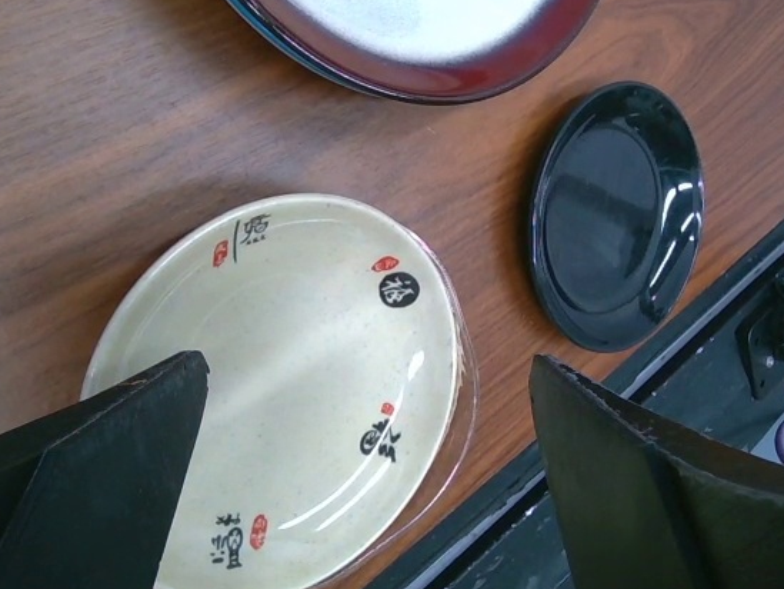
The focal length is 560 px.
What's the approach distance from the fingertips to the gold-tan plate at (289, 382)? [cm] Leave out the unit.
3.2
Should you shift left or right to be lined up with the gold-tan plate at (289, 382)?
left
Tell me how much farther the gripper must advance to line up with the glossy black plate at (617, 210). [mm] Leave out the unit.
163
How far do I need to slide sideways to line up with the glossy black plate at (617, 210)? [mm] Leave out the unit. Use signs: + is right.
+139
